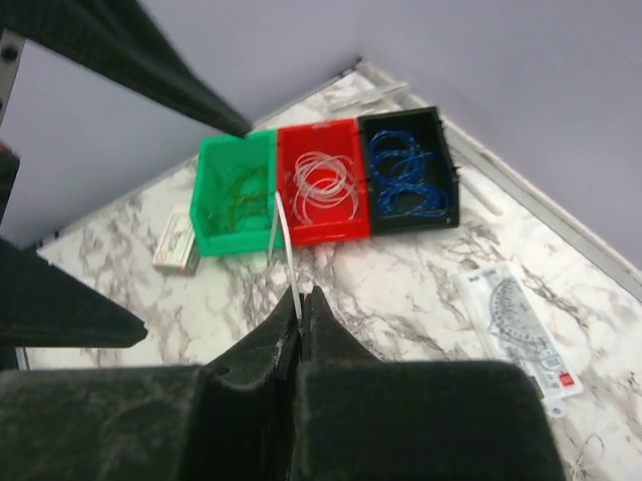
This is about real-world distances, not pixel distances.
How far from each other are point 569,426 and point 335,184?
0.431 meters

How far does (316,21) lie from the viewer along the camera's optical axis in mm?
705

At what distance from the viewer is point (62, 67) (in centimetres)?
53.8

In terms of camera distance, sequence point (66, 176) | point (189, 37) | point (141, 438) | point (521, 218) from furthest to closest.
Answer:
point (66, 176)
point (189, 37)
point (521, 218)
point (141, 438)

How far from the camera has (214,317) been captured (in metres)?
0.546

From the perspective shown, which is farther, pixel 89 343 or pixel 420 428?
pixel 89 343

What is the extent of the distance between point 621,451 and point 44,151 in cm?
84.8

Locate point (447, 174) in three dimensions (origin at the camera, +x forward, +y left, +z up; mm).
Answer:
(529, -167, 92)

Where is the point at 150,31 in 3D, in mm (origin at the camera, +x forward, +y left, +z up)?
(129, 58, 71)

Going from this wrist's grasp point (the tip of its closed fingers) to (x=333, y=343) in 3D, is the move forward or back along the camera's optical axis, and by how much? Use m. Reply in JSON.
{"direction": "back", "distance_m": 0.060}

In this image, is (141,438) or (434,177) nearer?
(141,438)

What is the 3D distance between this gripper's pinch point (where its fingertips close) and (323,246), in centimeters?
42.9

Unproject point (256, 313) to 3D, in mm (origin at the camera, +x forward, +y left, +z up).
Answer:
(540, 93, -96)

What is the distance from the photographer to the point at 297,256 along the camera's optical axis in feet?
1.890

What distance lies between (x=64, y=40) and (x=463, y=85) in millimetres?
604

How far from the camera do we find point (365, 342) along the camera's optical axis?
1.637ft

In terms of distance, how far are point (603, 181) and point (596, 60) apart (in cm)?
14.9

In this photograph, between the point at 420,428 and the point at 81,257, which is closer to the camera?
the point at 420,428

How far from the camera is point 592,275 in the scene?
1.641 ft

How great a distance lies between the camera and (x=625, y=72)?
38.9 centimetres

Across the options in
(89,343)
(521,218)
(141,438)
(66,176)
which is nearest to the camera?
(141,438)

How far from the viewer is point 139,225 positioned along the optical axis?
25.46 inches

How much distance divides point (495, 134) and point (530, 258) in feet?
0.662

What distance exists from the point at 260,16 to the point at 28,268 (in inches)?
24.41

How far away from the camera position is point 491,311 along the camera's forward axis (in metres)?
0.494

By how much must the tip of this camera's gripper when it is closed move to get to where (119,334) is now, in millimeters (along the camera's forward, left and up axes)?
(4, 74, -16)

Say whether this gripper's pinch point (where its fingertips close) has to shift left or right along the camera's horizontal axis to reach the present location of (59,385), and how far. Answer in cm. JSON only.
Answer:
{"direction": "left", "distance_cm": 1.7}
